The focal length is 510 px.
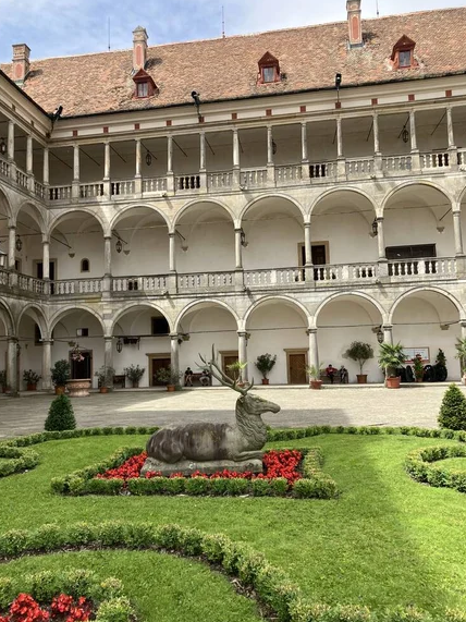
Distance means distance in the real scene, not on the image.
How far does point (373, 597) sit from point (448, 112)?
879 inches

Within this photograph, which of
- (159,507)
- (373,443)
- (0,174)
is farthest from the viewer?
(0,174)

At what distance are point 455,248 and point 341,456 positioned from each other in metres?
17.1

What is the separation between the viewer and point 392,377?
20.3m

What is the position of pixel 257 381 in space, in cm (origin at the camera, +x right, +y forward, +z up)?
(119, 2472, -344)

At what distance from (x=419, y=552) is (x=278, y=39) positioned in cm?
2848

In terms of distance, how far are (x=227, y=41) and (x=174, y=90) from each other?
19.5 ft

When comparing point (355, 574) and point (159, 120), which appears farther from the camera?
point (159, 120)

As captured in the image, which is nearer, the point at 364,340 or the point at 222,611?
the point at 222,611

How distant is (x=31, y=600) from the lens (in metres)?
3.42

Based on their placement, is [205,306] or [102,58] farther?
[102,58]

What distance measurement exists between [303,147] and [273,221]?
168 inches

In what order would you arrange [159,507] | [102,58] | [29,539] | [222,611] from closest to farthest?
[222,611] → [29,539] → [159,507] → [102,58]

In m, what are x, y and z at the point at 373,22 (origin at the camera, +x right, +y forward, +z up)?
(7.38, 26.77, 15.11)

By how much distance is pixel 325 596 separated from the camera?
351 cm

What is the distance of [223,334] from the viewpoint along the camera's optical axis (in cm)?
2531

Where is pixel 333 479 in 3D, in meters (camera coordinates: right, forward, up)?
(1.25, 6.32, -2.10)

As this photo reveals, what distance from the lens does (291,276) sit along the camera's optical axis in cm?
2250

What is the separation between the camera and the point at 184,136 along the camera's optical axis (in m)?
24.2

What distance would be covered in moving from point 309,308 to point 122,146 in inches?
489

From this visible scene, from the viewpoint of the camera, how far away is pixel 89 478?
267 inches

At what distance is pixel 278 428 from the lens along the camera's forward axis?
34.3ft

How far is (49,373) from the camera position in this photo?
23248 mm
